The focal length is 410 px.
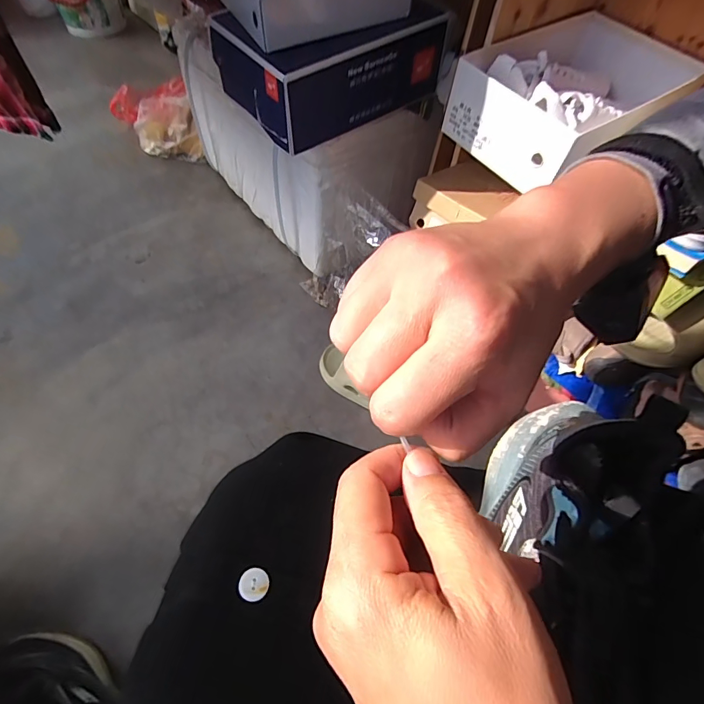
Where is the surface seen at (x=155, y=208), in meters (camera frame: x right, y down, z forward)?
(-0.513, -0.375, 1.059)

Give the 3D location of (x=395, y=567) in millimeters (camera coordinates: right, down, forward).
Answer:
(13, 67, 129)

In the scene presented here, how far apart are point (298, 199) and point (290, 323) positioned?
25.0 centimetres

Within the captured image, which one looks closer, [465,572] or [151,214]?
[465,572]

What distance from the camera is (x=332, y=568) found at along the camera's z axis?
13.3cm

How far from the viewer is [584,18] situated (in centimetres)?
63.5

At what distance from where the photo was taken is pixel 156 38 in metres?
1.456

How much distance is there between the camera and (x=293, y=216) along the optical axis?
878 millimetres

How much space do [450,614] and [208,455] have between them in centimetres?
70.2

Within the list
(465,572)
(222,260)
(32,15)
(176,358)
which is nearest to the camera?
(465,572)

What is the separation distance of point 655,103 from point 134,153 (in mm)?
1201

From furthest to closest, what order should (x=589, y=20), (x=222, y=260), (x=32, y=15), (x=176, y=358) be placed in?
(x=32, y=15) → (x=222, y=260) → (x=176, y=358) → (x=589, y=20)

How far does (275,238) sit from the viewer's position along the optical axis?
1.026 metres

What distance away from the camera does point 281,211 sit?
0.900 m

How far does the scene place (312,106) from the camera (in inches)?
23.78

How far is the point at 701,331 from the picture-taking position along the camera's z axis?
55.9cm

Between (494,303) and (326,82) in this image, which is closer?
(494,303)

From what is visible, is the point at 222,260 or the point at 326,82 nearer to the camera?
the point at 326,82

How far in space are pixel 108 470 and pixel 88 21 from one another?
159.6cm

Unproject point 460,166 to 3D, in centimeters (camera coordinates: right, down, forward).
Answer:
(18.2, -31.2, 70.2)

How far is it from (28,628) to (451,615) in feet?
2.445

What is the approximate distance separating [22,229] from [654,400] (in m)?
1.234

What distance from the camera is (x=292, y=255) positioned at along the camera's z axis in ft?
3.308
